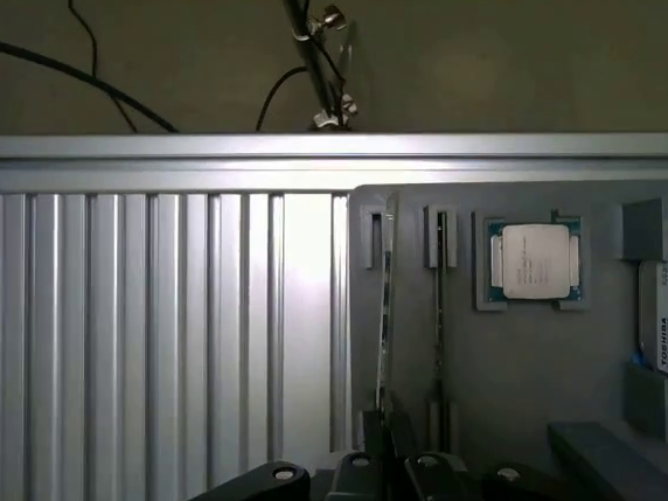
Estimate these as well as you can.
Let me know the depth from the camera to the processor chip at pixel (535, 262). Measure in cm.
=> Looks like 25.3 centimeters.
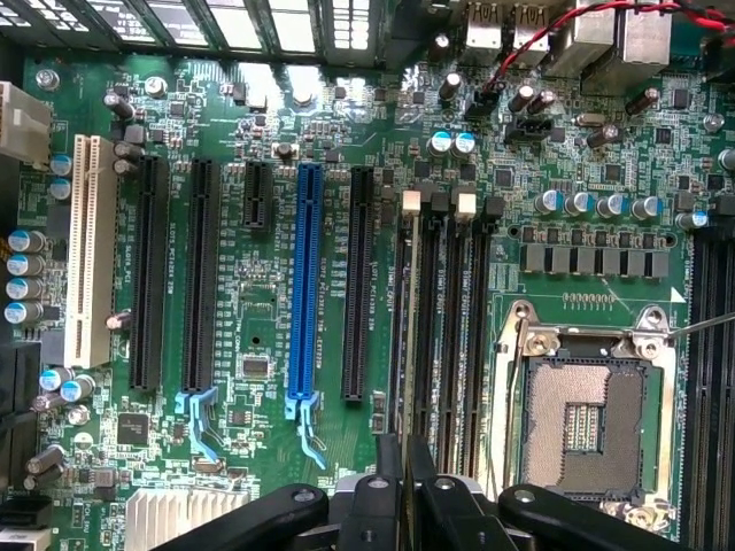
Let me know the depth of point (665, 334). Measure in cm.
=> Looks like 18.4 centimeters.
